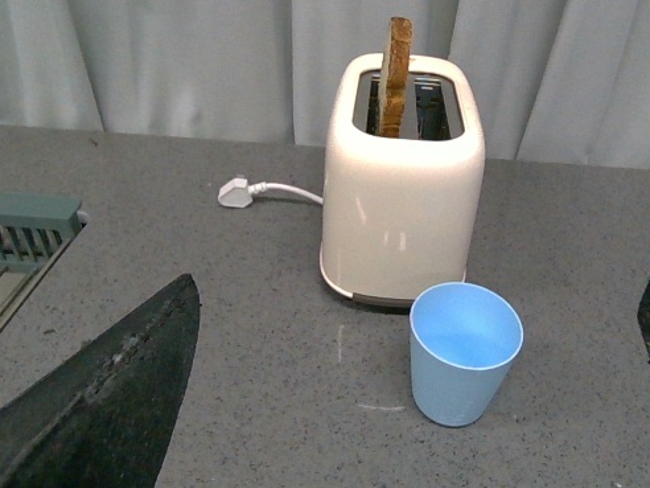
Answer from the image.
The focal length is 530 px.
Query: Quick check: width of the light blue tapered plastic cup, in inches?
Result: 2.8 inches
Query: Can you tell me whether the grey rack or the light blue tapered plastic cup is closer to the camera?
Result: The light blue tapered plastic cup
